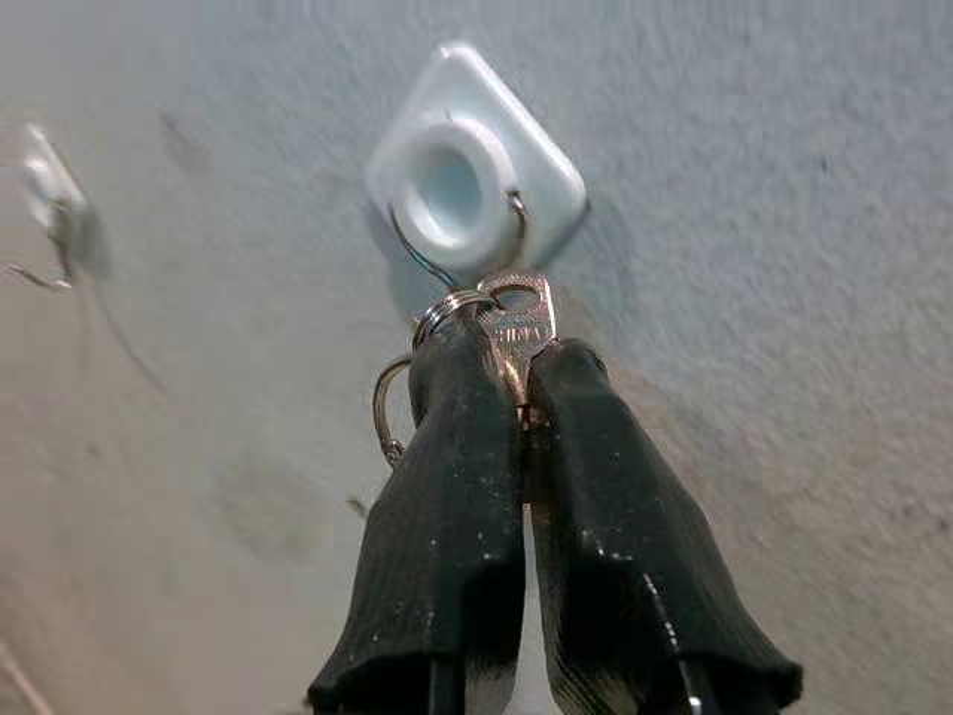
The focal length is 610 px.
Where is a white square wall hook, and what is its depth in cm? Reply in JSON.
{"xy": [471, 179], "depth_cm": 12.3}
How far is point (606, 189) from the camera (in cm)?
11.4
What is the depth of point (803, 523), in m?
0.113
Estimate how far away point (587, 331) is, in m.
0.125
